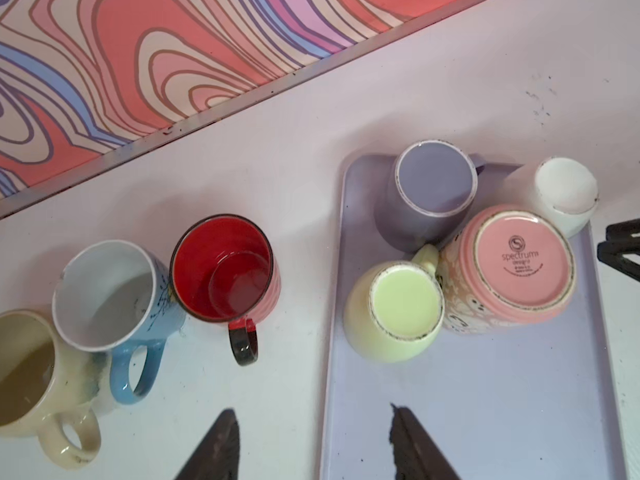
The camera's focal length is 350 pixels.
- Along the direction of approach, how far does the handle at <72, 457> lie ahead of the tips (cm)? Digits only.
= 10.9
- How far in front of the tool tip does the lavender cup at <427, 196> sit along the gripper's pointing direction, ignoring sideways offset (cm)? Digits only.
= 22.6
- How far forward along the gripper's pointing direction does the red mug sit relative to the gripper's fingertips (cm)? Digits only.
= 25.8
- Must the jaws be moved left so they line up with the pale yellow glazed cup at <20, 379>? True or false?
= True
- Which way should I jog the tool to line it up with the handle at <72, 457>, left or right?
= left
- Where is the red mug left-right relative to the gripper fingers, and how far (cm)? Digits only. Use signs: + is right.
= -9.4
